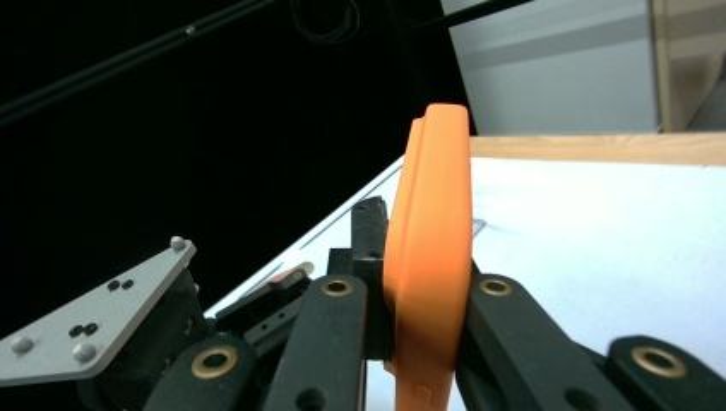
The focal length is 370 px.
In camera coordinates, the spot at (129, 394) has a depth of 5.6 inches.
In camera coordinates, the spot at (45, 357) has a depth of 5.4 inches.
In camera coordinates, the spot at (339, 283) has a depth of 3.0 inches.
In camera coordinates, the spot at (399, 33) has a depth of 56.2 inches.
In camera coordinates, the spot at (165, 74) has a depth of 43.7 inches.
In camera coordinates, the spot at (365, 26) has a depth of 56.2 inches.
